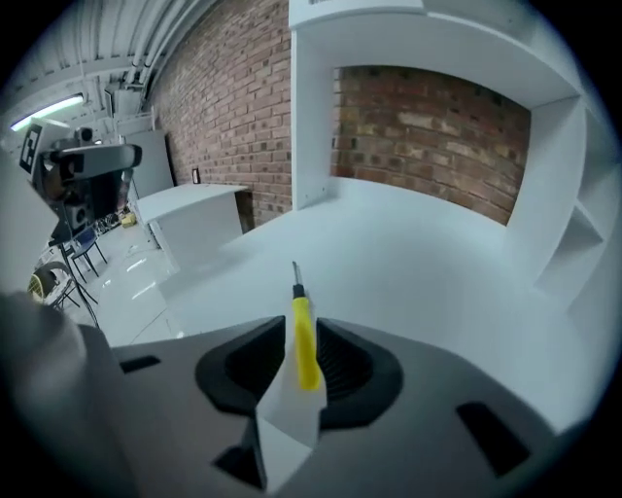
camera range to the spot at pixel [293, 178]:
36.9 centimeters
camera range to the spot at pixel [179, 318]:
12.7 centimeters
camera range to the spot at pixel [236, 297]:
16.3 centimeters
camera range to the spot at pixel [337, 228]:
32.8 centimeters
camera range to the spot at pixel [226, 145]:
81.0 centimeters
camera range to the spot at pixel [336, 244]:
26.8 centimeters
